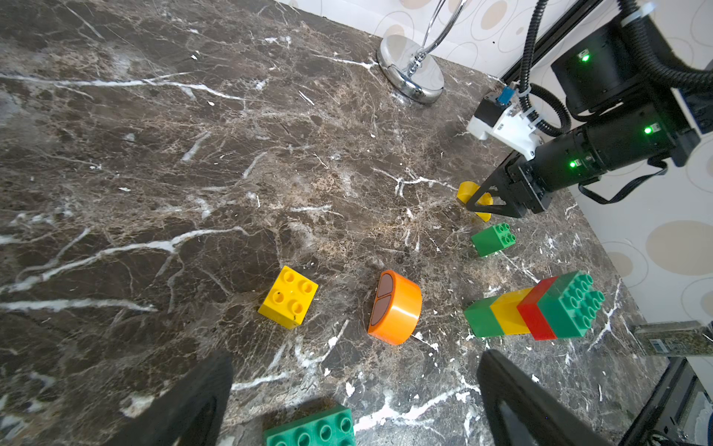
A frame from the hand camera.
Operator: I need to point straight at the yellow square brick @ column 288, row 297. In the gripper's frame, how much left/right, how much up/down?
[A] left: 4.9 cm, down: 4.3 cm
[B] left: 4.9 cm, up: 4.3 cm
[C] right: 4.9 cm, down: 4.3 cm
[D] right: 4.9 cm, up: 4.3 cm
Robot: A
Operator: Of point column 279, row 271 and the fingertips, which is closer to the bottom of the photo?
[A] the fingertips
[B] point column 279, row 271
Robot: A
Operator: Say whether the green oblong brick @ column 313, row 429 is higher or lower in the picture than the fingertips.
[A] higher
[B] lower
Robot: B
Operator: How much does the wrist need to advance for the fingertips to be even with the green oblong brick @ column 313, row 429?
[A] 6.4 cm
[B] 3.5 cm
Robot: B
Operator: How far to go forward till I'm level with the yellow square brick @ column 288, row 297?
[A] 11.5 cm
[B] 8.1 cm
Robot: B
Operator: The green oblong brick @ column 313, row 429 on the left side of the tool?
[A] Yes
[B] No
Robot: A
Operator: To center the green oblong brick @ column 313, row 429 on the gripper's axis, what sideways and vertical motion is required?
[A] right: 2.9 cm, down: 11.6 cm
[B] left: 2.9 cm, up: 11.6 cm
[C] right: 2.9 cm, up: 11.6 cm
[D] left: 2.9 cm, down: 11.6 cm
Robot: D
